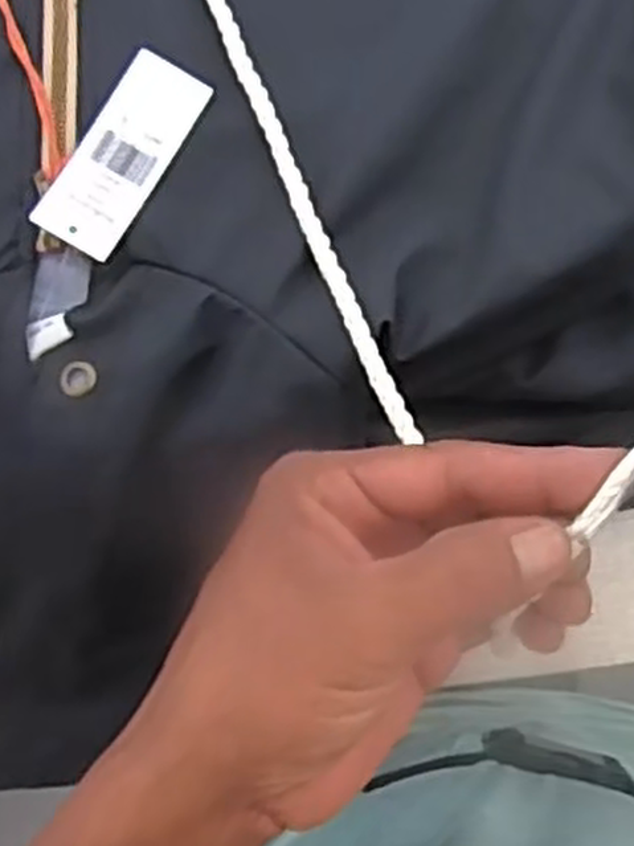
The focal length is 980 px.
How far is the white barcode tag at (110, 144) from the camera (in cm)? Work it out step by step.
Opposite edges: (181, 68), (65, 243)
True size ≈ 8.3 cm
Size in the image = sqrt((181 - 65)^2 + (243 - 68)^2) = 210 px
Distance from the camera = focal length * true size / size in the image = 980 * 8.3 / 210 = 38.7 cm
